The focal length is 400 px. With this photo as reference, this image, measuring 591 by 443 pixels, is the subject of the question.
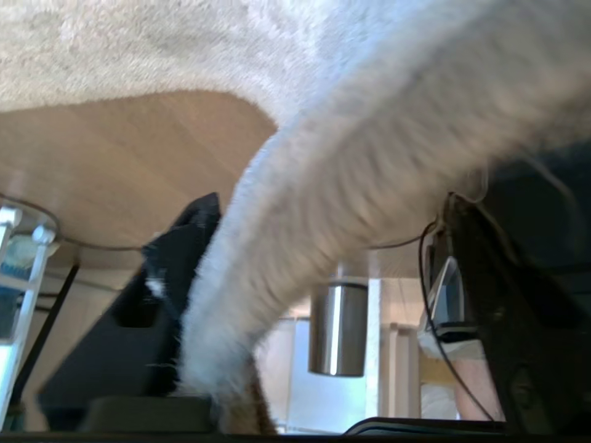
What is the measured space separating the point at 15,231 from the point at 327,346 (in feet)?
3.173

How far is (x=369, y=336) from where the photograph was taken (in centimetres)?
127.6

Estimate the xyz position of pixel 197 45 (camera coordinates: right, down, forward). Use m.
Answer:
(-0.088, -0.158, 0.361)

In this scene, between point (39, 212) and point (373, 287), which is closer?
point (39, 212)

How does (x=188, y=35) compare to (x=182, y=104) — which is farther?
(x=182, y=104)

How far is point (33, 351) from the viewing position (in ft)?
4.290

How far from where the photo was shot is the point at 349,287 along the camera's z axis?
1.385 metres

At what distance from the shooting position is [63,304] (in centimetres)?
139.9

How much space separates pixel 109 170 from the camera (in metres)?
0.676

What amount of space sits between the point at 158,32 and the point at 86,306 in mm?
1448

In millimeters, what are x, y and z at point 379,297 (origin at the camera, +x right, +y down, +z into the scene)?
(274, 249, 1299)

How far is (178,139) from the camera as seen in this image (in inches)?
21.88

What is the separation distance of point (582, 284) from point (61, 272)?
5.117 feet

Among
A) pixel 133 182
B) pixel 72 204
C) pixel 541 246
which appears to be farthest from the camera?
pixel 72 204

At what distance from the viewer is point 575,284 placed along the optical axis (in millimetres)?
388

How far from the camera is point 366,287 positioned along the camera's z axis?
1400 millimetres

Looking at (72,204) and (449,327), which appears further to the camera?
(72,204)

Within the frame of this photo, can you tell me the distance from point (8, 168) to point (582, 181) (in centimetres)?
86.1

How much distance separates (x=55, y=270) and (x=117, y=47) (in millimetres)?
1332

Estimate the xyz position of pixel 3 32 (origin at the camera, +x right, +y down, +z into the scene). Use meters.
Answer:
(-0.268, -0.173, 0.370)

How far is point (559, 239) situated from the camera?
42.1cm

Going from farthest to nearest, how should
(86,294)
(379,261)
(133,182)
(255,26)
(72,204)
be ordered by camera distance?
(86,294) → (379,261) → (72,204) → (133,182) → (255,26)

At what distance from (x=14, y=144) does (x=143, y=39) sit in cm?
38.9
